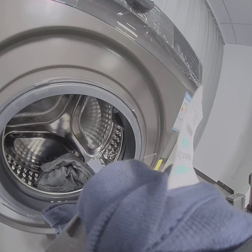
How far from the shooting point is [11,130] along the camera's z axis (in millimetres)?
295

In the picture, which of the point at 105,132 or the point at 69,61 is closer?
the point at 69,61

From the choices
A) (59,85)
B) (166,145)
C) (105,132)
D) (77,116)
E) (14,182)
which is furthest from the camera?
(105,132)

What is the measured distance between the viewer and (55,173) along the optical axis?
28.6 cm

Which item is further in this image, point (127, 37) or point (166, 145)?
point (166, 145)

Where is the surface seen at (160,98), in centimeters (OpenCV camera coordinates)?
(7.5, -5.9, 24.5)

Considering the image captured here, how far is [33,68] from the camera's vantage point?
4.21 inches

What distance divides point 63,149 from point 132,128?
0.378 meters

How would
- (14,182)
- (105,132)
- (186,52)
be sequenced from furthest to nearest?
1. (105,132)
2. (186,52)
3. (14,182)

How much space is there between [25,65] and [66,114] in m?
0.323

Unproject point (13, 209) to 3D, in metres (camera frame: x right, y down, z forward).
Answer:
(-0.220, 0.168, 0.123)

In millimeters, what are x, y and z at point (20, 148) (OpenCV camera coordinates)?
(-430, 85, 339)

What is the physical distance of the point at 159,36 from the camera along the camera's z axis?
0.182 meters

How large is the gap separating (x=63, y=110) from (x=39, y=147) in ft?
0.644

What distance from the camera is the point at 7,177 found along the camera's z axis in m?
0.144

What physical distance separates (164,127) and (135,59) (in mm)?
175

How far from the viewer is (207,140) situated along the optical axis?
6.719 feet

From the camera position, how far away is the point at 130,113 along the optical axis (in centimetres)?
21.2

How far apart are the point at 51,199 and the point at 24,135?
0.905 feet

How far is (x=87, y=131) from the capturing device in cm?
50.2

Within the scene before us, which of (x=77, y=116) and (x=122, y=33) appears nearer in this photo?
(x=122, y=33)

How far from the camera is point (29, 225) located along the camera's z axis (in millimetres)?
150

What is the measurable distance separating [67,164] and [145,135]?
24.9 centimetres
